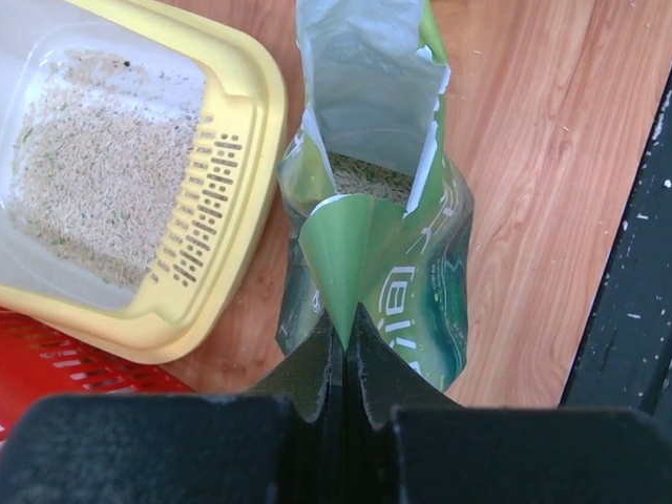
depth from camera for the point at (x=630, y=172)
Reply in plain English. In camera coordinates, the point at (x=630, y=172) has a depth of 352 millimeters.
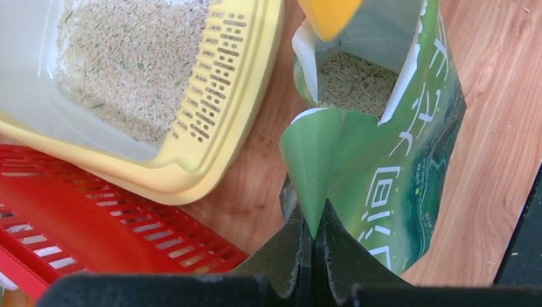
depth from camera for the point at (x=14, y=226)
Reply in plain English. In camera coordinates, the point at (x=14, y=226) has a depth of 305 millimeters.
